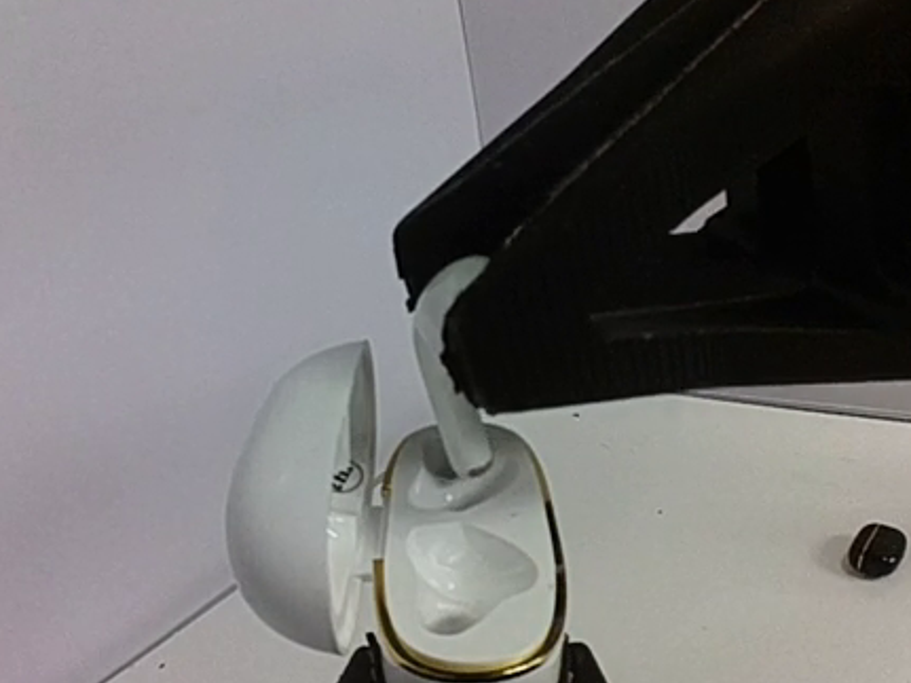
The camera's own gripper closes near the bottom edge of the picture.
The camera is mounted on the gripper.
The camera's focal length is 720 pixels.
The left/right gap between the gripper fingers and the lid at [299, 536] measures 1.9 centimetres left.
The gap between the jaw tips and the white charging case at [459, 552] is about 2.6 centimetres.
